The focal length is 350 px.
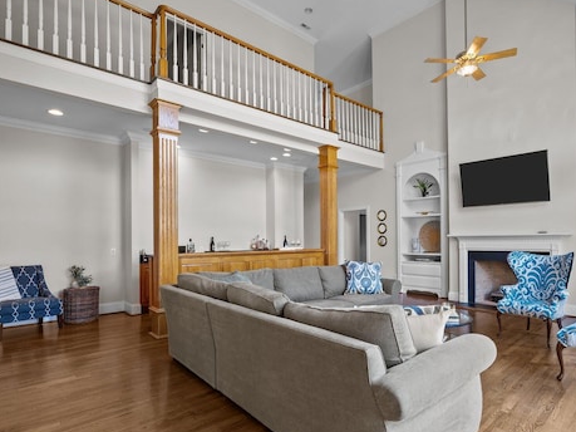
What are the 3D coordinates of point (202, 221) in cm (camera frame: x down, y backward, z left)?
(14, -733, 166)

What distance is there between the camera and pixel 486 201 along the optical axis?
5738mm

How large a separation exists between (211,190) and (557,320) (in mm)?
6248

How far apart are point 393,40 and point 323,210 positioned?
4201mm

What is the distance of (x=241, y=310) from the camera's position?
2.36 m

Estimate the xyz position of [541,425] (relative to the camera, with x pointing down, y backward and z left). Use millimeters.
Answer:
(1356, -2008, -1643)

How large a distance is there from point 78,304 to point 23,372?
2056 mm

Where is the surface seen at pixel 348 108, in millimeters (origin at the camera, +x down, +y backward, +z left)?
(-2198, -7274, -1285)

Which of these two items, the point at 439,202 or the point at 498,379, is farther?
the point at 439,202

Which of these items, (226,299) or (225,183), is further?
(225,183)

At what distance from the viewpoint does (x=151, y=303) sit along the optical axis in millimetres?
4730

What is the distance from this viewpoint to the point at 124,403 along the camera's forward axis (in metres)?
2.72

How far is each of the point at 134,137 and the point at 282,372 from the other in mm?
5367

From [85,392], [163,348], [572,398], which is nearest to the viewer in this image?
[572,398]

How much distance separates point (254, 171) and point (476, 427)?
6.83 metres

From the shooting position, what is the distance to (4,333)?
5.01 m

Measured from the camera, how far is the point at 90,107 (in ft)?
16.2

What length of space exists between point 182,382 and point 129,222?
12.5 ft

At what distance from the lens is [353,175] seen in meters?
8.39

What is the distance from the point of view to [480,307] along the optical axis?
18.3 feet

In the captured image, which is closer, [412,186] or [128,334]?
[128,334]

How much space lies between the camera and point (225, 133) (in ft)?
17.9

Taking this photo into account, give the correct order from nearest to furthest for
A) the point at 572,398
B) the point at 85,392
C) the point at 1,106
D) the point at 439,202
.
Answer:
the point at 572,398, the point at 85,392, the point at 1,106, the point at 439,202
